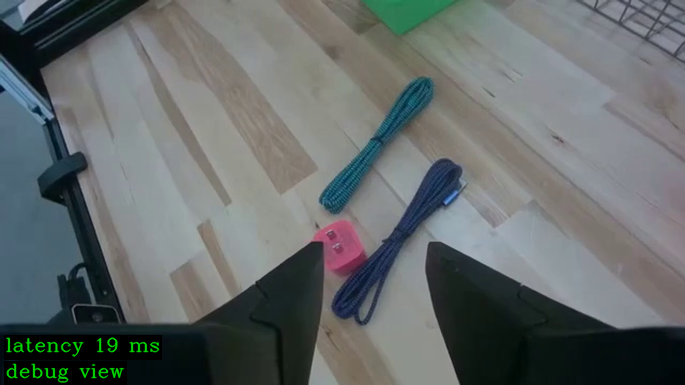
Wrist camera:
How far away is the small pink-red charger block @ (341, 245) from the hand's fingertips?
~6.5 in
